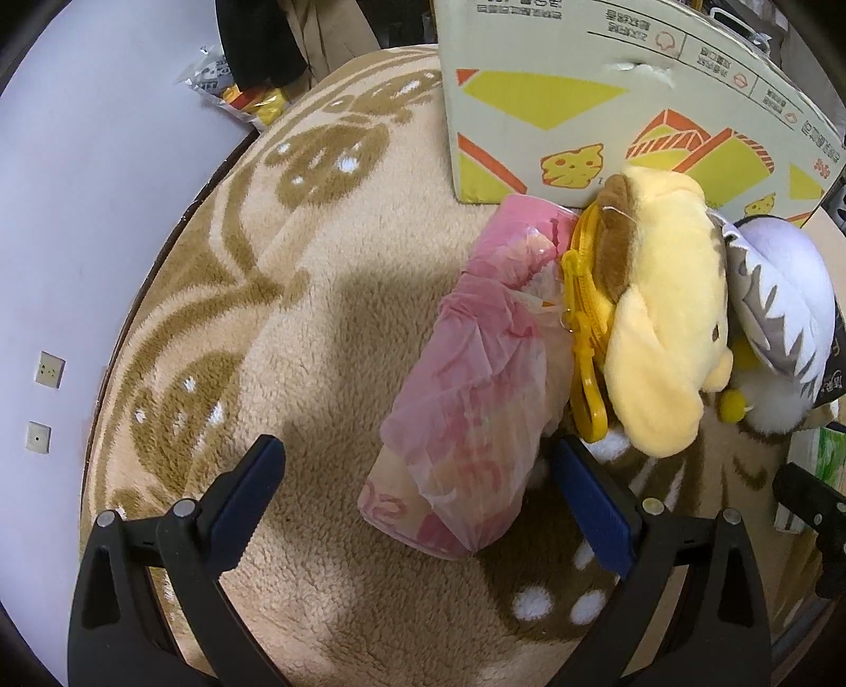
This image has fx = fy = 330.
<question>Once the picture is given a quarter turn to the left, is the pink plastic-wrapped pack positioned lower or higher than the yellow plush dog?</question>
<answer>lower</answer>
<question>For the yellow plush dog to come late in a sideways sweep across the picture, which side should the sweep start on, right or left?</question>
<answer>left</answer>
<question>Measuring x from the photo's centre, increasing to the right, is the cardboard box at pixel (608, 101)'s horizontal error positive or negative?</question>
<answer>positive</answer>
